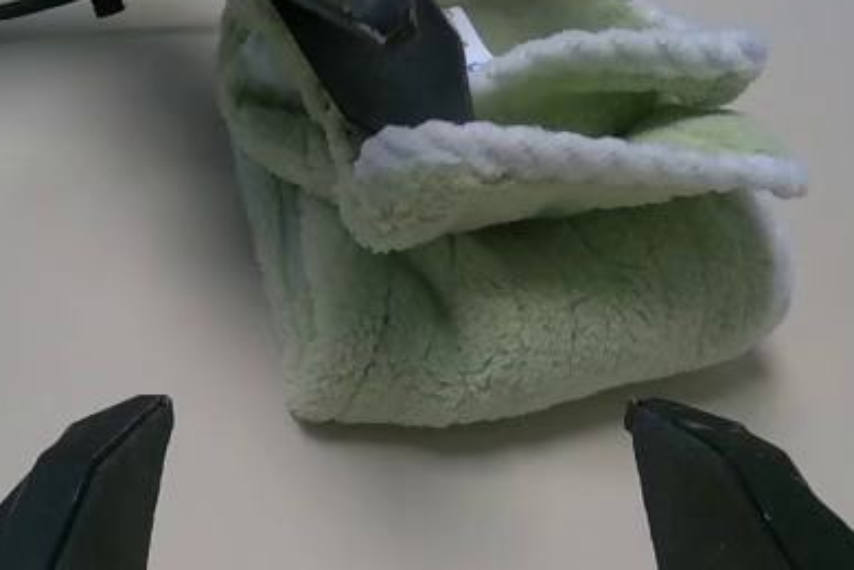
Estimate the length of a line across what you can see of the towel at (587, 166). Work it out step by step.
True span ≈ 13.4 cm
Endpoints: (252, 227), (771, 134)
Span in the image = √((771 − 252)² + (227 − 134)²) = 527 px
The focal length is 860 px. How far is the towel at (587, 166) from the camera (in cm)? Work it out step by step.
Distance = focal length × true span / span in the image = 860 × 13.4 / 527 = 21.9 cm
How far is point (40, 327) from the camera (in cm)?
21.0
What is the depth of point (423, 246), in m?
0.200
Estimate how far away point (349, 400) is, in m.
0.200
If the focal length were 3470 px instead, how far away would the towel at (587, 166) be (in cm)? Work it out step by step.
Distance = focal length × true span / span in the image = 3470 × 13.4 / 527 = 88.2 cm
